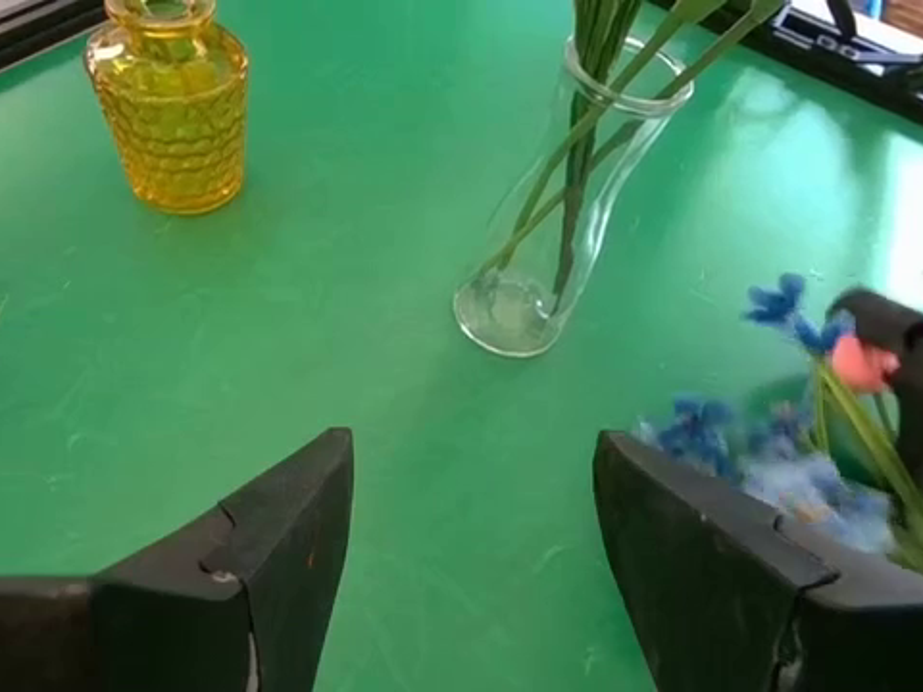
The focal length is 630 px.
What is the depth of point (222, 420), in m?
0.277
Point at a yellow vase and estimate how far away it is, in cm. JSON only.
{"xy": [170, 97], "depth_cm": 28.1}
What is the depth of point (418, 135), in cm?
41.7
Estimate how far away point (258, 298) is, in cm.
31.8
